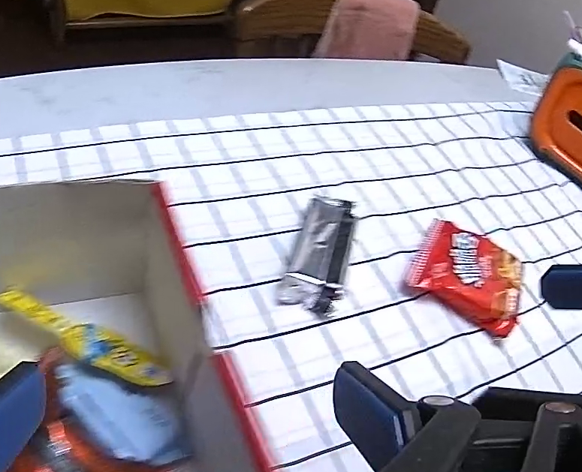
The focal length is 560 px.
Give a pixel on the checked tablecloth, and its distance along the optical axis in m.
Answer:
(384,142), 0.619 m

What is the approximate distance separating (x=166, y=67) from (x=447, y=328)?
0.42m

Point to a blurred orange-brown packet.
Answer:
[76,458]

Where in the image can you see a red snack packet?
(467, 278)

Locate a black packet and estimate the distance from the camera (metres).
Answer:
(321,255), 0.440 metres

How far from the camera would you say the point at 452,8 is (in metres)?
1.33

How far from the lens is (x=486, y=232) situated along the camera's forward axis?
557 millimetres

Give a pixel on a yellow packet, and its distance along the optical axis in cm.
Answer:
(84,338), 32.4 cm

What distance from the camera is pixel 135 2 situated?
186.9 cm

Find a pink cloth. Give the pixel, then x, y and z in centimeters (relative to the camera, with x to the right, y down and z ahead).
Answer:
(354,22), at (11.5, -35.1, 88.9)

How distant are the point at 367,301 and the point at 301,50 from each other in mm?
586

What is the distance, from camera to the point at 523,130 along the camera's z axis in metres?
0.74

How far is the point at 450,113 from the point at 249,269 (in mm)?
414

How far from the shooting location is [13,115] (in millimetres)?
493

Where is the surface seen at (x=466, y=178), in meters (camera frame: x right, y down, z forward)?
(0.201, -0.064, 0.616)

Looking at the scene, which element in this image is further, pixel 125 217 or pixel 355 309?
pixel 355 309

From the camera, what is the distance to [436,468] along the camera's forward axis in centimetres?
7.8

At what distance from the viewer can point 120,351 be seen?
33.2 centimetres

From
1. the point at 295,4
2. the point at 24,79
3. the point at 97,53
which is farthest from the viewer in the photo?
the point at 97,53

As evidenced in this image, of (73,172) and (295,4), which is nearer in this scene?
(73,172)

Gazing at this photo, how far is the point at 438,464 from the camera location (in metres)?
0.08

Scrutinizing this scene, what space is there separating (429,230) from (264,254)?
0.538ft

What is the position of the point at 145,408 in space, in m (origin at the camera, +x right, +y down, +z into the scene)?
(-0.082, 0.100, 0.307)
